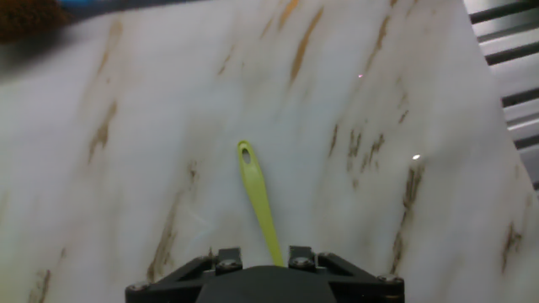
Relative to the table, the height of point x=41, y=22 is 1.0 in.
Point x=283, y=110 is 0.0 in above the table.
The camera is 12.7 in above the table.
